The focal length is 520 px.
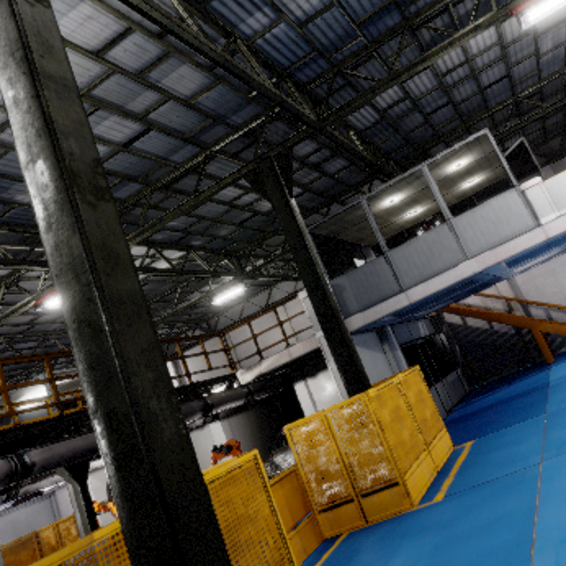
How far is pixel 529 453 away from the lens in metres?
9.60

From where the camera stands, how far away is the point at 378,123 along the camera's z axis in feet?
49.5

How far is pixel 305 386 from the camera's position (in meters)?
19.5

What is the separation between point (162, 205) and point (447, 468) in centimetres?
1034

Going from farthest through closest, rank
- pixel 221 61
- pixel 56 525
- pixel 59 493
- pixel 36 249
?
pixel 59 493 → pixel 56 525 → pixel 36 249 → pixel 221 61

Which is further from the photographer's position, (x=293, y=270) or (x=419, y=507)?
(x=293, y=270)

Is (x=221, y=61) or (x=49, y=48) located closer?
(x=49, y=48)

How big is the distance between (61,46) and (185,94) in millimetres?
6434

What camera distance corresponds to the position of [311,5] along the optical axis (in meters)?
9.57

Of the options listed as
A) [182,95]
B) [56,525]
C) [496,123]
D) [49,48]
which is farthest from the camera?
[56,525]

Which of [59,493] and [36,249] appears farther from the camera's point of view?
[59,493]

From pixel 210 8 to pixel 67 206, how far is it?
6313mm

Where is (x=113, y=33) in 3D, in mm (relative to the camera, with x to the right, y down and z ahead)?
(-2731, -4159, 8860)

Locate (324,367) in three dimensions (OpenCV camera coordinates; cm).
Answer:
(165, 299, 1929)

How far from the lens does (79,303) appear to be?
4.10 meters

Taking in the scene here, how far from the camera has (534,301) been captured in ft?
74.7

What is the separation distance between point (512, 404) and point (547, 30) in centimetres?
1097

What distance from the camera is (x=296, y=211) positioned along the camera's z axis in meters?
12.1

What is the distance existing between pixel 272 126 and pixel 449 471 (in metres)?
9.21

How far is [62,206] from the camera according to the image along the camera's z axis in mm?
4212

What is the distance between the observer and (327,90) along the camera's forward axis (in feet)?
38.3

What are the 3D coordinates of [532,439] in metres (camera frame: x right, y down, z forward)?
(5.21, 3.23, 10.50)

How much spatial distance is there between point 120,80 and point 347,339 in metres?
6.77
